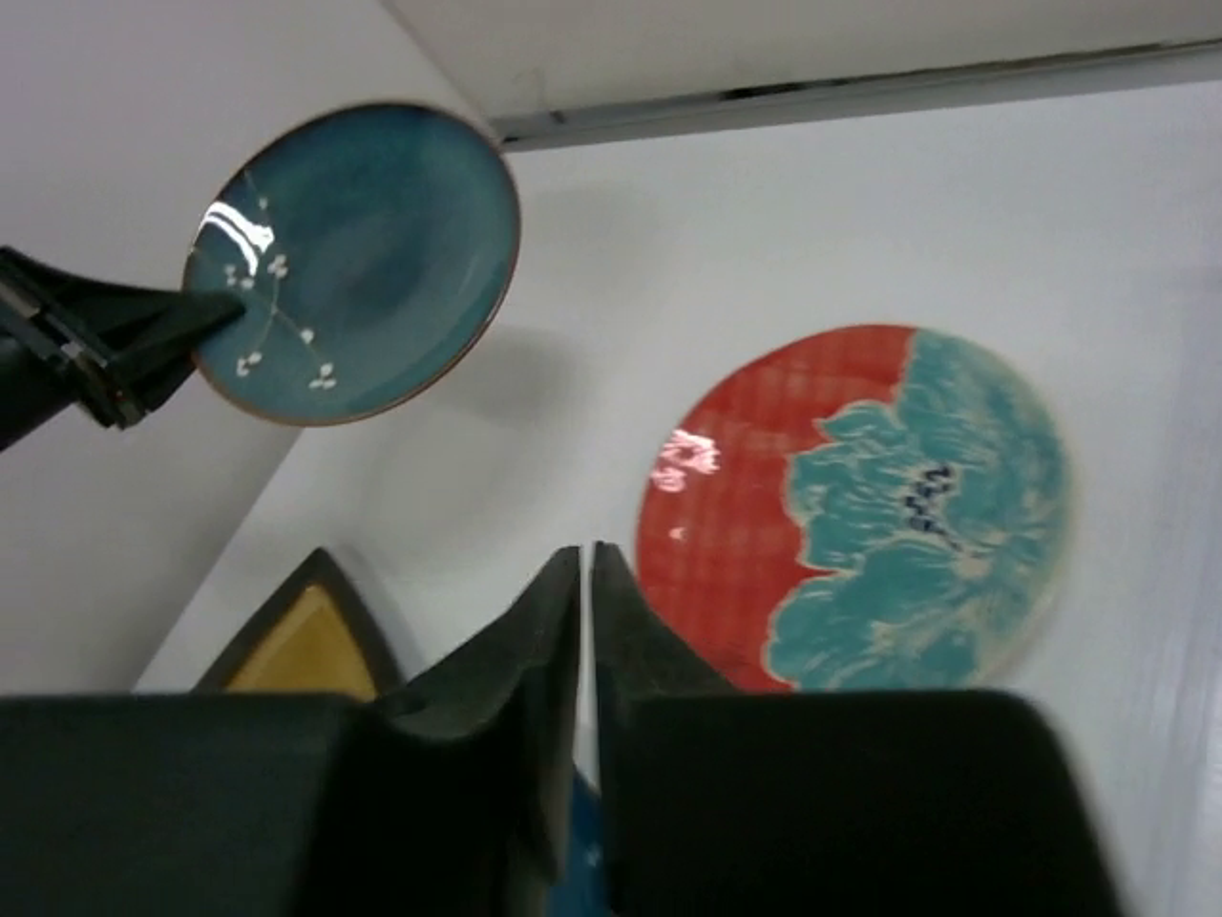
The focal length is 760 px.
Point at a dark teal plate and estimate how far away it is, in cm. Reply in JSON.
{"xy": [363, 237], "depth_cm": 45.9}
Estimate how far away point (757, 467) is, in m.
0.42
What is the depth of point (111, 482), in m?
0.68
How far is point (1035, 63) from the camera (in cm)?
47.4
